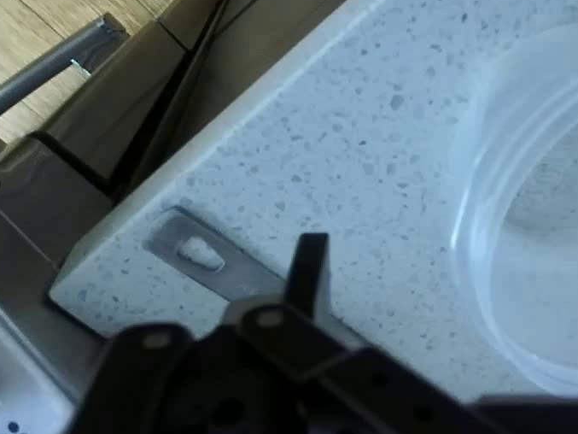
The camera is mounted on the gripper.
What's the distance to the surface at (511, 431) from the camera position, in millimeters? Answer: 82 mm
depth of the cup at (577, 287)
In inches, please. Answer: 10.0 in
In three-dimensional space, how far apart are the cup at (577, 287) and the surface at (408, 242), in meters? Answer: 0.079 m
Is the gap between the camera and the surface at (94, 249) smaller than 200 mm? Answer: no
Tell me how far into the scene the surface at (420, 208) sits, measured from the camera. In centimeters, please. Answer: 23.5 cm
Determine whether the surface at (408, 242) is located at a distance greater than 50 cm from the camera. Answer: no
